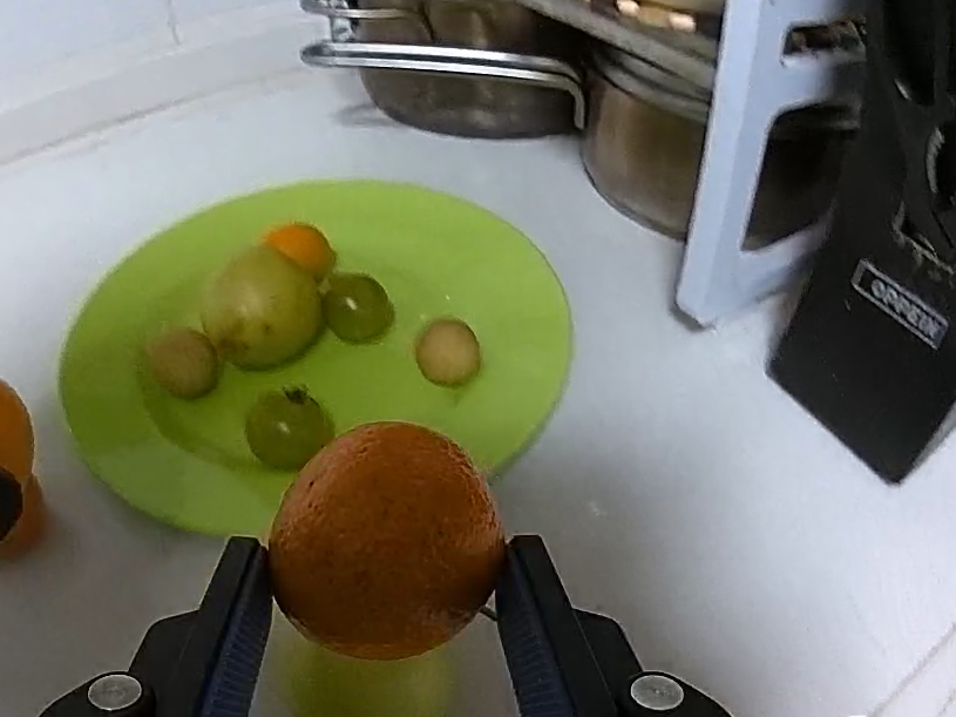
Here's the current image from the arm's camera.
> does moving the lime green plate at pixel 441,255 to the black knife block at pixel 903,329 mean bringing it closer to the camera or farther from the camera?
Closer.
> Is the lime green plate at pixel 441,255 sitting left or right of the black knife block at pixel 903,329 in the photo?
Left.
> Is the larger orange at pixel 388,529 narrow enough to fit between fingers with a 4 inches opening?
Yep.
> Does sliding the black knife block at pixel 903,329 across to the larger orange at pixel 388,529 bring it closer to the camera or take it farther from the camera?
Closer.
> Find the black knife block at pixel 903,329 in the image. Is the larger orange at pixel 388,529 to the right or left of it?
Left.
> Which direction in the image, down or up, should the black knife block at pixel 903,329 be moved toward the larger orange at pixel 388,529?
Down.
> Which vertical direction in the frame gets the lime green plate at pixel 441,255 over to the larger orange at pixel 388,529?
Down.
